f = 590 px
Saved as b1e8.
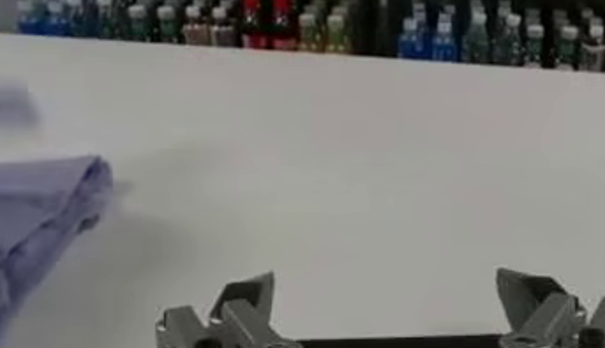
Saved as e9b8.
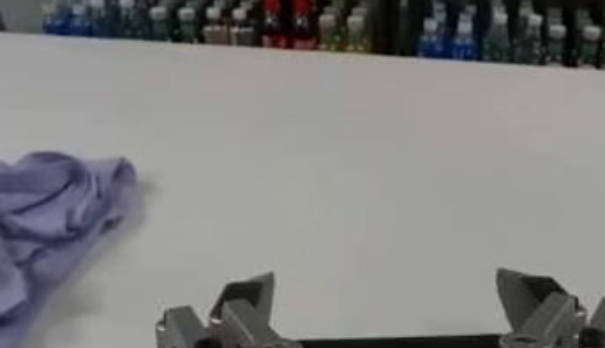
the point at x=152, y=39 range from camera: 1632 mm
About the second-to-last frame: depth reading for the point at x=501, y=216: 396 mm
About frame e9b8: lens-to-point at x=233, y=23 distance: 1553 mm
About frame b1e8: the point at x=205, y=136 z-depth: 516 mm
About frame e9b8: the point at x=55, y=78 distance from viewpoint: 633 mm
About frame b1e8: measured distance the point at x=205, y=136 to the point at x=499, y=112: 263 mm
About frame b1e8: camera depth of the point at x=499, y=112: 522 mm
